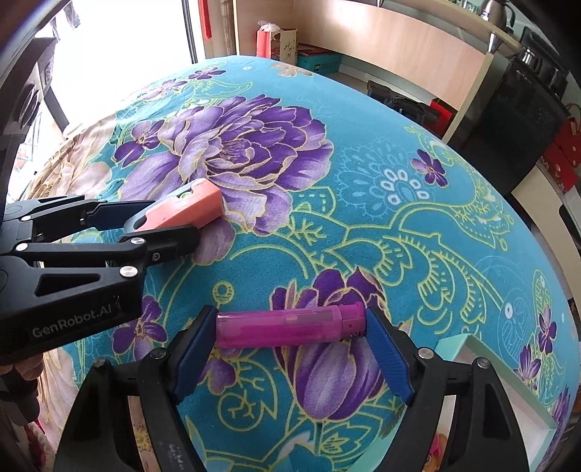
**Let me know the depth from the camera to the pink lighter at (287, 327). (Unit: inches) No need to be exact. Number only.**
4

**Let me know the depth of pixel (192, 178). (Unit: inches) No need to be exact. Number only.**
7

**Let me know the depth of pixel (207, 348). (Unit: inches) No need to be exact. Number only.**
3

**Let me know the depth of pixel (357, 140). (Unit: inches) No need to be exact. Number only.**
7

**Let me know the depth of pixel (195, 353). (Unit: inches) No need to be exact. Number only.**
3

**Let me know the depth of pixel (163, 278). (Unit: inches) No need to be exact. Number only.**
5

